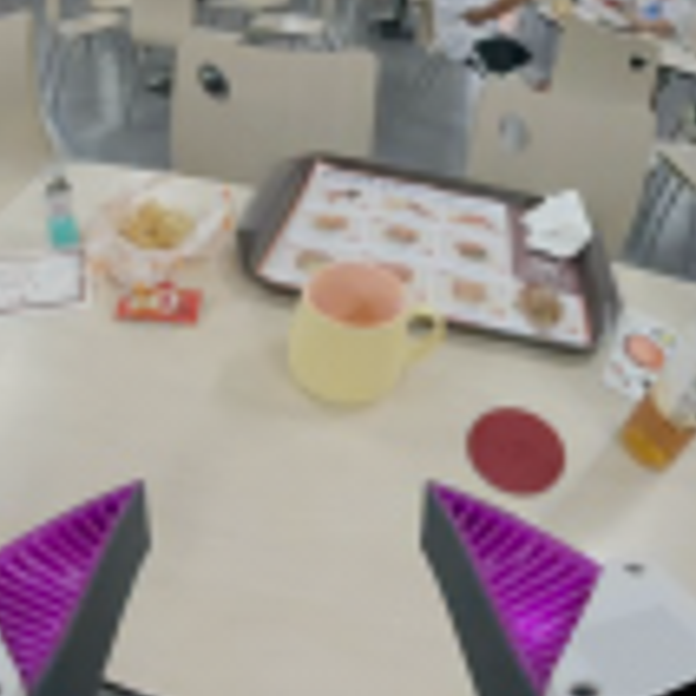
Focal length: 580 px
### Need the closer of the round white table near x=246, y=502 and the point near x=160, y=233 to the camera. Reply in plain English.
Out of the round white table near x=246, y=502 and the point near x=160, y=233, closest to the camera is the round white table.

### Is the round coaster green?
No, it's dark red.

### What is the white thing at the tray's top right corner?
A crumpled napkin or paper

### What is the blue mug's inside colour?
The mug is yellow, not blue, and its inside is pinkish-orange.

